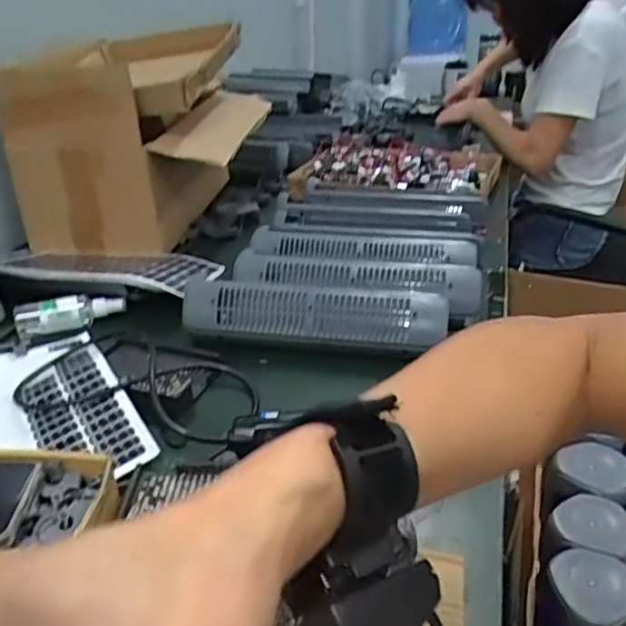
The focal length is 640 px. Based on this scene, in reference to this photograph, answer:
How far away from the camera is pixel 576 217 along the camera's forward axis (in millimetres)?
1566

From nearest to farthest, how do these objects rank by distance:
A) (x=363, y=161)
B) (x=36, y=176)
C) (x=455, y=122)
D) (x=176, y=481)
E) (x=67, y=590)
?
(x=67, y=590) < (x=176, y=481) < (x=36, y=176) < (x=363, y=161) < (x=455, y=122)

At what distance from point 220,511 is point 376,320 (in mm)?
564

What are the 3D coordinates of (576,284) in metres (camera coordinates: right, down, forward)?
(0.551, -0.060, 1.345)

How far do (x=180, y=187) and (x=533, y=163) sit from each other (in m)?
1.142

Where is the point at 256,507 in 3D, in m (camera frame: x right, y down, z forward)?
(-0.016, 0.056, 0.185)

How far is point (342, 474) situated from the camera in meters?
0.211

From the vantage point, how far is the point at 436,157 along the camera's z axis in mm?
1326

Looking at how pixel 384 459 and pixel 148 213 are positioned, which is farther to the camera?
pixel 148 213

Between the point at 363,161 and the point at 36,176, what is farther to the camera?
the point at 363,161

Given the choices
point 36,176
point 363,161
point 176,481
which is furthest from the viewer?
point 363,161

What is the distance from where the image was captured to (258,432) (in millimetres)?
568

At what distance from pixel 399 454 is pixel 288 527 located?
0.057 metres

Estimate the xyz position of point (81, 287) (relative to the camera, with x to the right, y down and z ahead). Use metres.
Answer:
(-0.299, -0.033, 0.831)

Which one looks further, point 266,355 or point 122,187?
point 122,187

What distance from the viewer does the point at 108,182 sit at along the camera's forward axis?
3.025 ft

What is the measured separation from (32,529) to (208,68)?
0.749 metres

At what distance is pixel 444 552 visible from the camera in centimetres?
47.5

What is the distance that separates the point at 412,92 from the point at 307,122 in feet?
3.502

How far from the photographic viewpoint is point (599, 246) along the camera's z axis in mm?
1698

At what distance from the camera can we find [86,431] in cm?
61.4

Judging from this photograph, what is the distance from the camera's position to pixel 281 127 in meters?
1.675

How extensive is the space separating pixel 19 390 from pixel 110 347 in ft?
0.378
